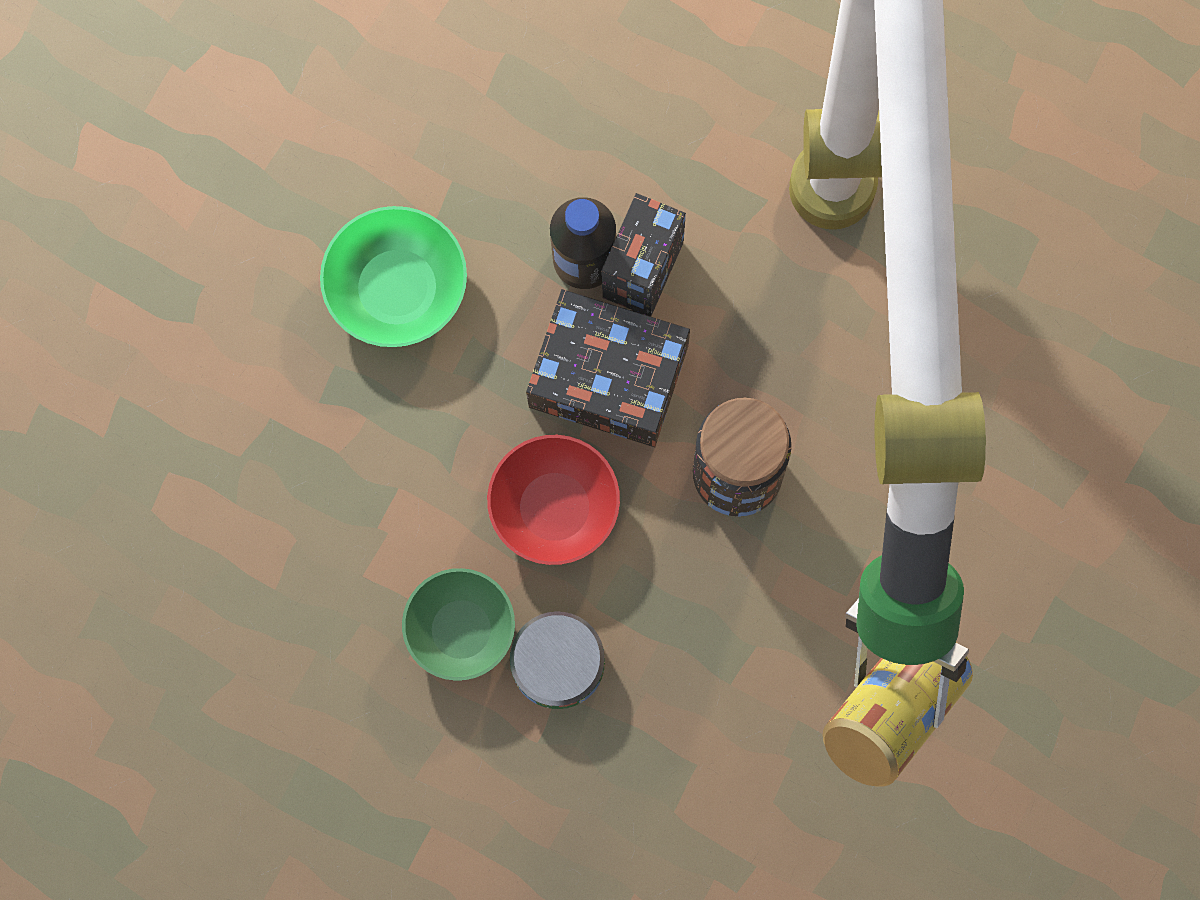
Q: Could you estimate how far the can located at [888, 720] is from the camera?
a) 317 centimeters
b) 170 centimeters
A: b)
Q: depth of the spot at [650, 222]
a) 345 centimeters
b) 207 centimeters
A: b)
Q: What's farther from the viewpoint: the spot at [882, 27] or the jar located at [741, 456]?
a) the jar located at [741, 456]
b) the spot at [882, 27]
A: a)
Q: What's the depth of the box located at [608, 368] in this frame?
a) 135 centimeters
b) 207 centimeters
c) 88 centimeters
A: b)
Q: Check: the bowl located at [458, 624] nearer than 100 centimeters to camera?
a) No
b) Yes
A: a)
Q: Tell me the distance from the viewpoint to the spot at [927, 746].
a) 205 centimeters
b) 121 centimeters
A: a)
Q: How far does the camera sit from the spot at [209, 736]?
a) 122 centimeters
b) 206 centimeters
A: b)
